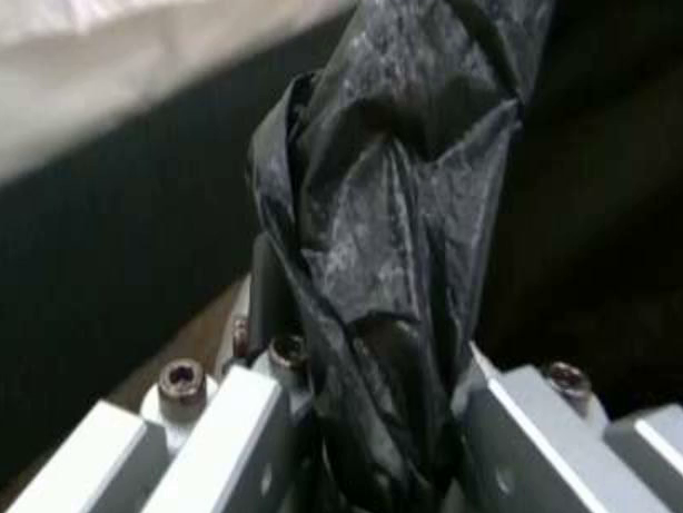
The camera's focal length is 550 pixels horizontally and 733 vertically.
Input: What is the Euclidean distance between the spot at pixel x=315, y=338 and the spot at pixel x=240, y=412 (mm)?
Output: Looks like 20 mm.
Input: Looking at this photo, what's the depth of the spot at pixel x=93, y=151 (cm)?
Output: Its depth is about 30.2 cm.
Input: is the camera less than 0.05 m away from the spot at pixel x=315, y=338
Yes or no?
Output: No.
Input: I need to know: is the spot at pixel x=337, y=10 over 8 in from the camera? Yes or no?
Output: Yes.
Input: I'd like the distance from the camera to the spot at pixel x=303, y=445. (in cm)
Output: Depth: 10.3 cm.
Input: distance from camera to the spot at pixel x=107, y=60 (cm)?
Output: About 27.0 cm.
